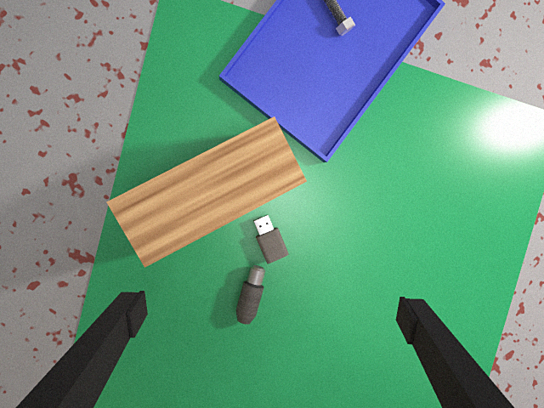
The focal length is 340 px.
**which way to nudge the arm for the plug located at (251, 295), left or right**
left

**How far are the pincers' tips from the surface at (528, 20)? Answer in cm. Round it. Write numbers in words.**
thirty-two centimetres

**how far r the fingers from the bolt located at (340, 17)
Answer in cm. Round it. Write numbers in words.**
twenty-one centimetres

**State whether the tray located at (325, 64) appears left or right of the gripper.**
right

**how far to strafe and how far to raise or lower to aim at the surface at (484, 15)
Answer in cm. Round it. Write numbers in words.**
right by seventeen centimetres; up by thirteen centimetres

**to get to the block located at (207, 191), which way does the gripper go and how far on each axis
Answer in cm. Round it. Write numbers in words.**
left by four centimetres; up by three centimetres; forward by seven centimetres

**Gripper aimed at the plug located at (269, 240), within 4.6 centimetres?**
yes

